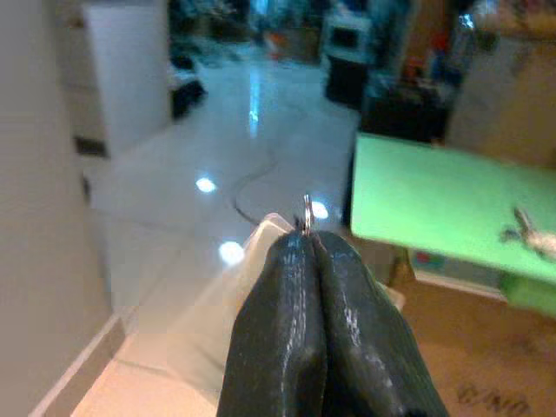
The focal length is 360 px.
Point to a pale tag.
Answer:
(214, 316)

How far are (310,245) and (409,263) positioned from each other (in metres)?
0.476

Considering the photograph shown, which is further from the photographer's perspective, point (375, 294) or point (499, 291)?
point (499, 291)

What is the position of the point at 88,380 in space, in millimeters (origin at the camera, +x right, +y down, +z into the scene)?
(-458, 405, 824)

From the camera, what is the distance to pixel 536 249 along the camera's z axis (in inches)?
19.50

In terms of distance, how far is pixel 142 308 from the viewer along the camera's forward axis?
1030 millimetres

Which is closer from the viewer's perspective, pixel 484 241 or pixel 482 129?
pixel 484 241

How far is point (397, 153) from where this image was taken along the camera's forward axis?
0.807 metres

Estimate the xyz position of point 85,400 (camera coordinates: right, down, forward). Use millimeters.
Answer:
(-457, 445, 812)

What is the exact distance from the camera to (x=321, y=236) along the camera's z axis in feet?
0.284

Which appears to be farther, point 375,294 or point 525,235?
point 525,235

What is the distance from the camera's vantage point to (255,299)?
0.229ft

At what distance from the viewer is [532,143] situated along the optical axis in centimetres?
81.9

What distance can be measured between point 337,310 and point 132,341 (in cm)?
102.4

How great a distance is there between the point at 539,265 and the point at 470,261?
9.5 cm

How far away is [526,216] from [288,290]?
642 millimetres

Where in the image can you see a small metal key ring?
(308,212)

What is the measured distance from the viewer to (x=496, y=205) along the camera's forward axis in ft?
2.025

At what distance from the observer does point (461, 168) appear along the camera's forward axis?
0.783m
